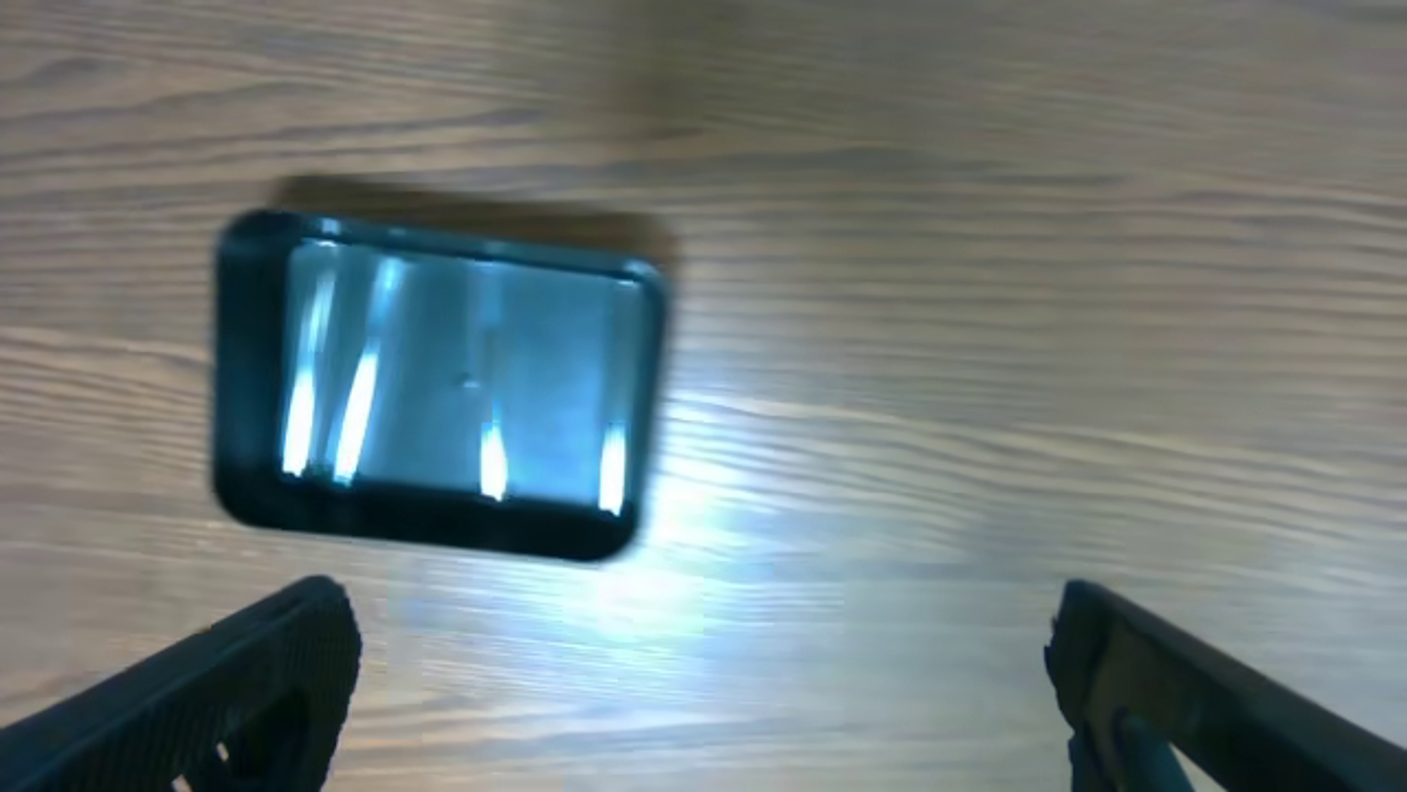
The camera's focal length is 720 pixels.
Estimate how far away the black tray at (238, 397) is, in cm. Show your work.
True size ~ 18.8 cm
Opposite edges: (213, 361), (654, 416)
Size in the image = sqrt((654 - 213)**2 + (416 - 361)**2) = 444 px
Depth = focal length * true size / size in the image = 720 * 18.8 / 444 = 30.5 cm
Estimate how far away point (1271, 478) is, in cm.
36.0
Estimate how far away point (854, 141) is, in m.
0.328
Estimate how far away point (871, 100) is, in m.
0.325
